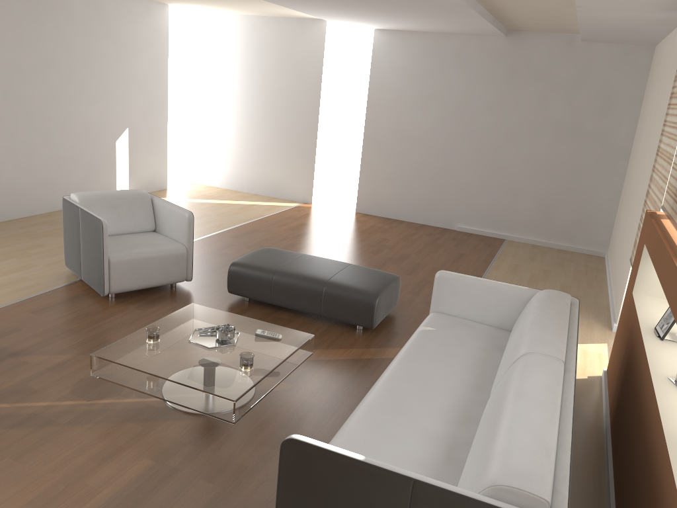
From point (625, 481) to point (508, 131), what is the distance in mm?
5606

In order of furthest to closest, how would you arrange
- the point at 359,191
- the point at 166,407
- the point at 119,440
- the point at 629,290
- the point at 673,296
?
the point at 359,191
the point at 629,290
the point at 166,407
the point at 119,440
the point at 673,296

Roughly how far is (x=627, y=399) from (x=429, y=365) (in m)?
1.00

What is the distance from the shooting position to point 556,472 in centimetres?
192

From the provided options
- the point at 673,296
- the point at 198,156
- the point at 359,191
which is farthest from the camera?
the point at 198,156

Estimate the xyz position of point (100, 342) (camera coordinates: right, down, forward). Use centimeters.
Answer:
(-158, 59, 388)

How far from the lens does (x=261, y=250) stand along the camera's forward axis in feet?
16.7

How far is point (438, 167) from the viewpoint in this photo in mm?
7926

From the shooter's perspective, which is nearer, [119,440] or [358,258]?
[119,440]

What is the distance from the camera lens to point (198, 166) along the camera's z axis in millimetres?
9408

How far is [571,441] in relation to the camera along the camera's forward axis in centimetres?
208

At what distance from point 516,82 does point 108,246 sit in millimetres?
5325

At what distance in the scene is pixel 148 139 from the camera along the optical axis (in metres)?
8.28

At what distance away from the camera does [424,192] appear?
8082 mm

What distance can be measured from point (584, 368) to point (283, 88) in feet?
19.6

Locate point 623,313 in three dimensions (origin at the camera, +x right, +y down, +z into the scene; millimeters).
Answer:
(1848, 383, 3799)

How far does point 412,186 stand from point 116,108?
405 cm

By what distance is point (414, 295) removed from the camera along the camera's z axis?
535 cm

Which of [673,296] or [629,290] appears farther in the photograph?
[629,290]

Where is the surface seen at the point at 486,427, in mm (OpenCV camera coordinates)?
(573, 673, 2273)

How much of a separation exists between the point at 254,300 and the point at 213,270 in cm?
83

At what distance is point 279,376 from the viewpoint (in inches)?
127

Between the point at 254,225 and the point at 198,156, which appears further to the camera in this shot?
the point at 198,156
